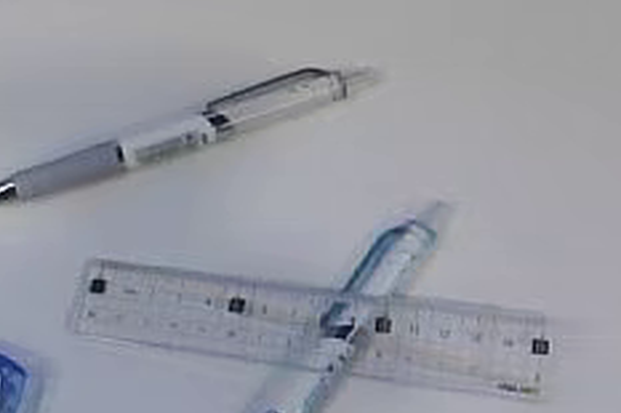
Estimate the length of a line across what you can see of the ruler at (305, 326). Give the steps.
Actual size ≈ 16.0 cm
Edge pixels: (78, 298), (551, 357)
Size in the image = √((551 − 78)² + (357 − 298)²) = 477 px
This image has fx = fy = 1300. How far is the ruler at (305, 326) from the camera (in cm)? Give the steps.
Depth = focal length × actual size ÷ size in the image = 1300 × 16.0 ÷ 477 = 43.6 cm
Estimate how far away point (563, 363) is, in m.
0.43
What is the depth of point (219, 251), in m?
0.46
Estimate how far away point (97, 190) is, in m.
0.47
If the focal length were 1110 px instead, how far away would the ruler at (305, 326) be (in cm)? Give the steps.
Depth = focal length × actual size ÷ size in the image = 1110 × 16.0 ÷ 477 = 37.2 cm
